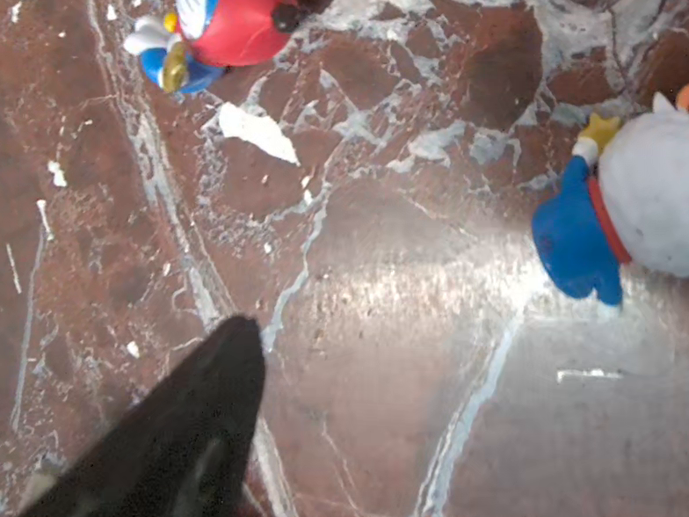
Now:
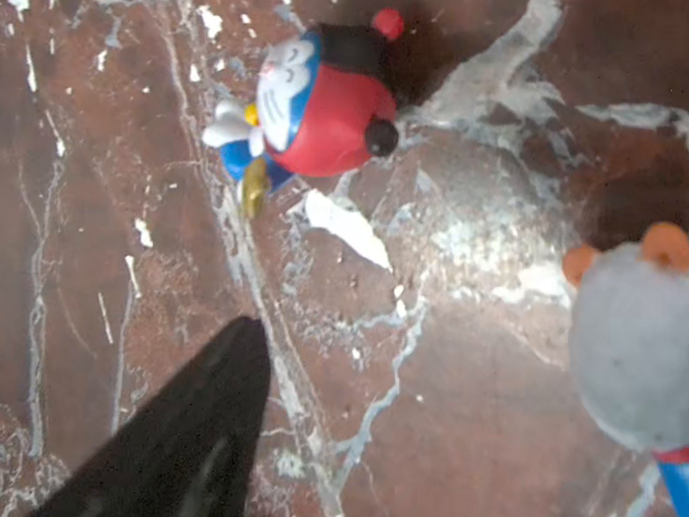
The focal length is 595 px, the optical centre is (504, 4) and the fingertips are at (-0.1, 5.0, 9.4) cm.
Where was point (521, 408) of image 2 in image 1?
[412, 268]
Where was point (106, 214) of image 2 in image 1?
[17, 162]
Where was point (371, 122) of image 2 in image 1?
[278, 6]
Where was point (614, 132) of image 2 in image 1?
[479, 13]
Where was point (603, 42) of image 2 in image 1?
out of view
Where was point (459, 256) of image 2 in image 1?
[357, 139]
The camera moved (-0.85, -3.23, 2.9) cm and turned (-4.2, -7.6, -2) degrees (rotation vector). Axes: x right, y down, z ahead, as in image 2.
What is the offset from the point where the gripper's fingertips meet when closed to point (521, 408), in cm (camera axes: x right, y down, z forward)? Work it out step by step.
In image 1: (412, 268)
Lens distortion: small
With the camera's turn undone = (412, 268) rotated by (4.2, 7.6, 2) degrees = (485, 213)
Parallax in y = 213 - 408 = -195 px
Pixels from centre = 213 - 4 = 209 px
Depth = (focal length * move down - pixels from centre * move ahead) / parallax = (595 * (-3.23) - 209 * 2.9) / (-195) = (-1921.85 - 606.1) / (-195) = -2527.95 / (-195) = 13.0 cm
Right of the camera ~ 0.4 cm
Down from the camera ~ 8.3 cm
From the fingertips = (right, down, depth) - fingertips = (0.4, 8.3, 13.0) - (-0.1, 5.0, 9.4) = (0.5, 3.3, 3.6) cm
Between the fingers? no
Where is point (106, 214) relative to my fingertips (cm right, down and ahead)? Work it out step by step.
In image 1: (17, 162)
Lens distortion: small
With the camera's turn undone = (17, 162) rotated by (4.2, 7.6, 2) degrees = (138, 90)
Parallax in y = 90 - 214 = -124 px
Pixels from centre = 90 - 4 = 86 px
Depth = (focal length * move down - pixels from centre * move ahead) / parallax = (595 * (-3.23) - 86 * 2.9) / (-124) = (-1921.85 - 249.4) / (-124) = -2171.25 / (-124) = 17.5 cm
Right of the camera ~ -11.7 cm
Down from the camera ~ 5.8 cm
From the fingertips = (right, down, depth) - fingertips = (-11.7, 5.8, 17.5) - (-0.1, 5.0, 9.4) = (-11.6, 0.8, 8.1) cm
Between the fingers? no
